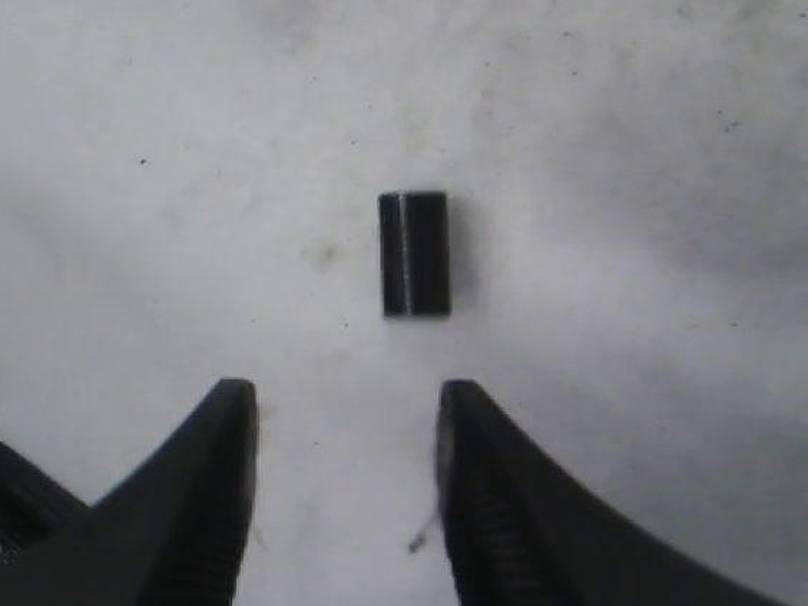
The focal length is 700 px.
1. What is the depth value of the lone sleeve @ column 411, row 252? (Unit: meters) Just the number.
0.182
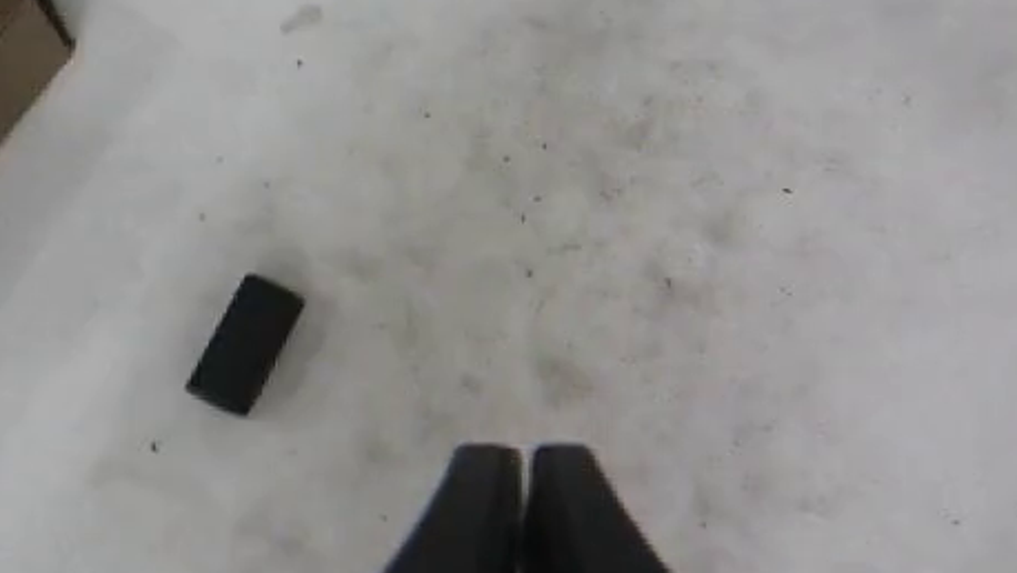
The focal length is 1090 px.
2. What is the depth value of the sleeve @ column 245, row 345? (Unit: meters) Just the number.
0.287
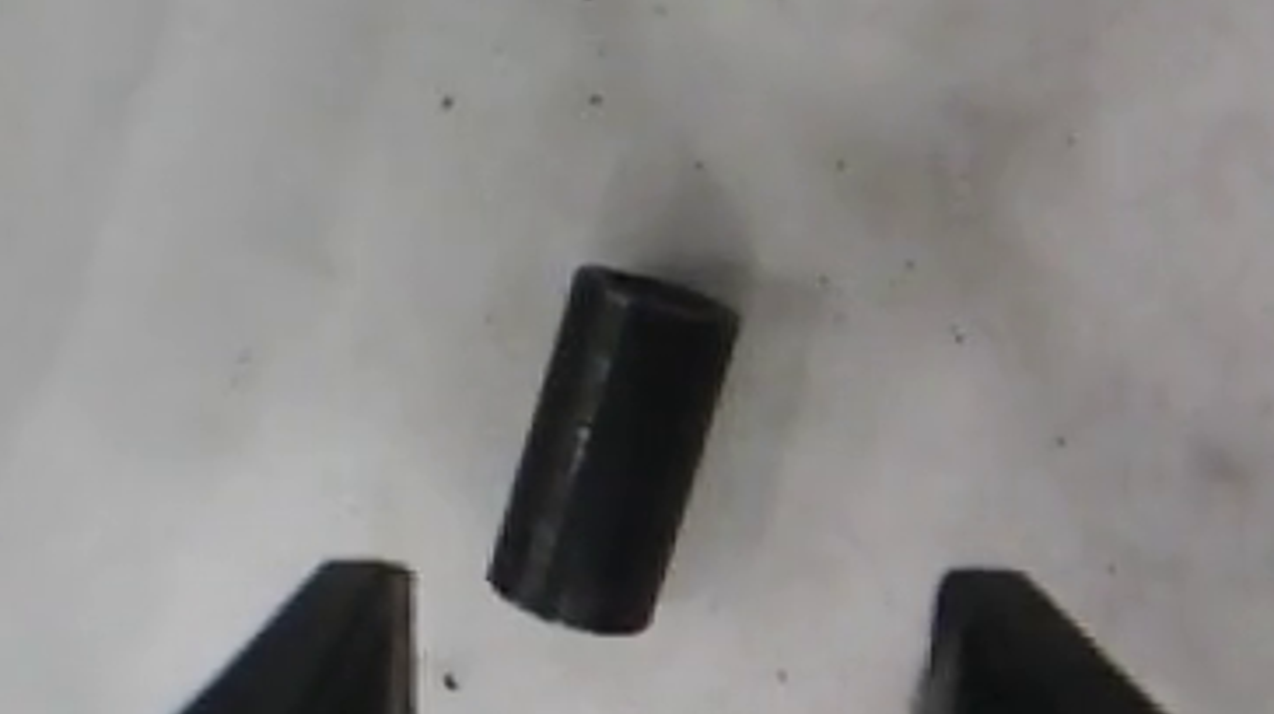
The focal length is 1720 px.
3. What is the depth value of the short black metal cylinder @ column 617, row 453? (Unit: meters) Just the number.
0.173
